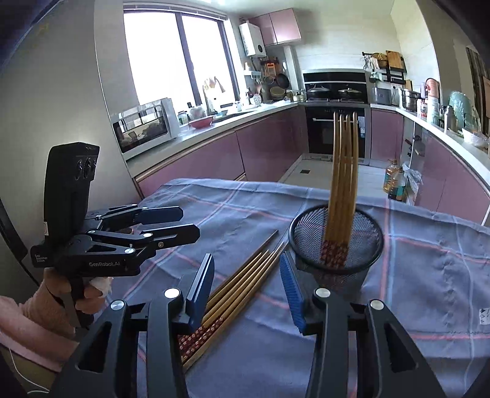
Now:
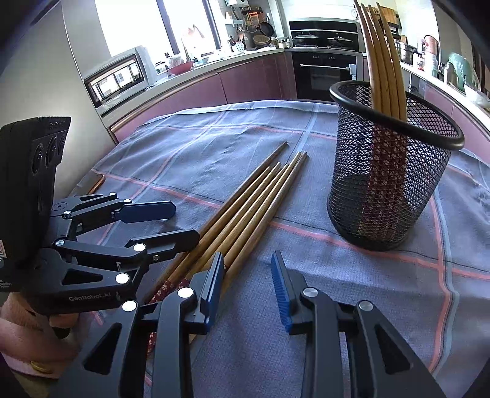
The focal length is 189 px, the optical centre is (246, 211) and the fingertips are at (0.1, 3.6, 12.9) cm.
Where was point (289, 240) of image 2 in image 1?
[264, 306]
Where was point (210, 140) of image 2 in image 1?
[221, 221]
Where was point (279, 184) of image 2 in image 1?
[266, 266]
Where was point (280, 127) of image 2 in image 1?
[276, 214]
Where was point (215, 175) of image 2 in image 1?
[222, 254]
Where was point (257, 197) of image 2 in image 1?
[249, 275]
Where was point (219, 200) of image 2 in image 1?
[224, 274]
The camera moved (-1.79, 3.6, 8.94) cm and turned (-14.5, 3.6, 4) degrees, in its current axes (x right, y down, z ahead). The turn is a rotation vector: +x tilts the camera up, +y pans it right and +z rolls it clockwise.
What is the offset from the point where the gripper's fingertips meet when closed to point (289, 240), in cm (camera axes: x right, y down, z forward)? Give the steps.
Same point in image 1: (264, 306)
Lens distortion: too large to triangulate
Depth: about 13.6 cm
Right of the camera = (x - centre x) * depth / focal length = (289 - 246) * 13.6 / 189 = 3.1 cm
Down from the camera = (y - centre y) * depth / focal length = (240 - 211) * 13.6 / 189 = 2.1 cm
Offset = (right, down, depth) - fingertips = (3.1, 2.1, 13.6) - (0.1, 3.6, 12.9) = (3.0, -1.5, 0.7) cm
If I closed now, would that point be between the fingertips? maybe
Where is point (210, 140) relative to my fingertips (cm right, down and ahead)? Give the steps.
Same point in image 1: (221, 221)
Lens distortion: too large to triangulate
Depth: about 25.9 cm
Right of the camera: about -5.3 cm
Down from the camera: about -10.6 cm
Offset = (right, down, depth) - fingertips = (-5.3, -10.6, 25.9) - (0.1, 3.6, 12.9) = (-5.4, -14.2, 13.0) cm
If I closed now, would that point be between the fingertips? no
